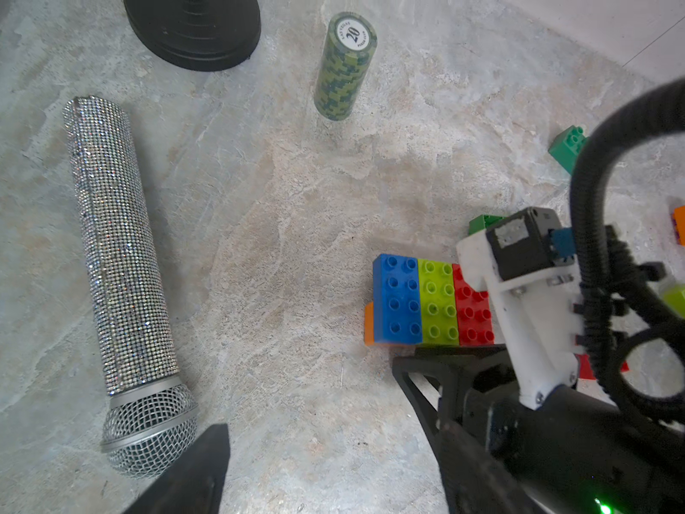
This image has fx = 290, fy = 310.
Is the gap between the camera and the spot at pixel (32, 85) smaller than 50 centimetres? Yes.
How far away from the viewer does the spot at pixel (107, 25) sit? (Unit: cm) It's roughly 24.6 centimetres from the lens.
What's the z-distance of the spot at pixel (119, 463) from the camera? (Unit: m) That's 0.144 metres.
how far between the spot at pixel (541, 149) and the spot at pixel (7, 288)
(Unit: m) Around 0.503 metres.
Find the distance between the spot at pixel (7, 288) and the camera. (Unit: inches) Around 7.2 inches.
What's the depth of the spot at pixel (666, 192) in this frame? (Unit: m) The spot at pixel (666, 192) sits about 0.391 metres away.
